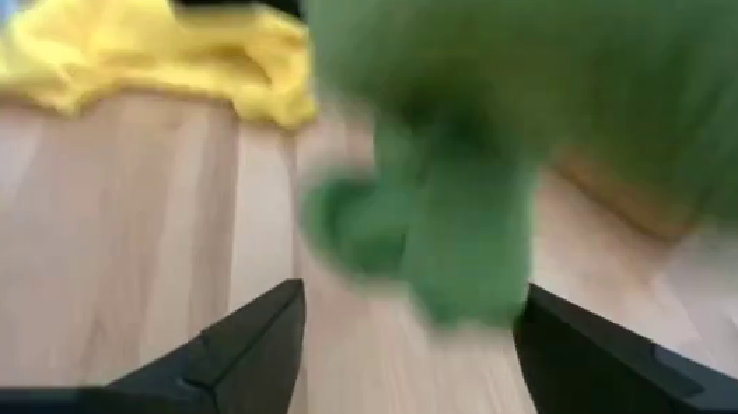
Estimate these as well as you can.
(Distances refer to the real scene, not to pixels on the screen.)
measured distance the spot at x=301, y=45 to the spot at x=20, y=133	23.0 cm.
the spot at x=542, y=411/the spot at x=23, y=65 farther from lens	The spot at x=23, y=65.
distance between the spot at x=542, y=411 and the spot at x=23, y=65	39.9 cm.
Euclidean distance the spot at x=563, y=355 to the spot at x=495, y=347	24.5 cm.
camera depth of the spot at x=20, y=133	32.7 cm.
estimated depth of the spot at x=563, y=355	8.2 cm.
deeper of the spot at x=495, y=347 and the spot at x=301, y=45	The spot at x=301, y=45.
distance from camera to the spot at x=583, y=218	42.4 cm.
